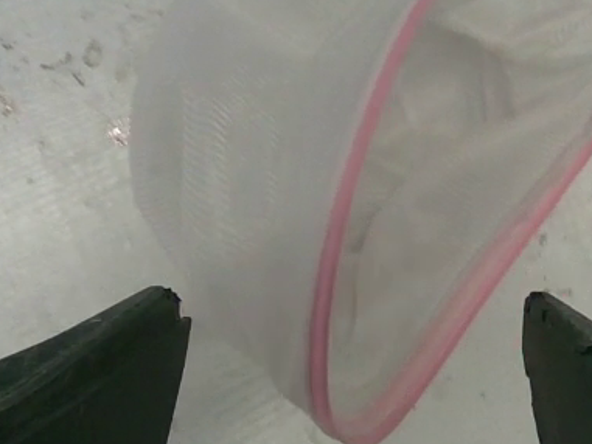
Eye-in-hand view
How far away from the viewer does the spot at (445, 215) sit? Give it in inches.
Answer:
About 10.5 inches
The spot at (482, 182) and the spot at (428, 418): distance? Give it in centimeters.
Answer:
About 11.7 centimeters
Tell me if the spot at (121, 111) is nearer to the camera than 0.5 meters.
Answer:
Yes
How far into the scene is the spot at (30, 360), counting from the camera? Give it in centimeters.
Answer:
About 10.4 centimeters
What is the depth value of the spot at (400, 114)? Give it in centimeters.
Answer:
About 28.6 centimeters
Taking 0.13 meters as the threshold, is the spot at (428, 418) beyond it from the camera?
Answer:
Yes
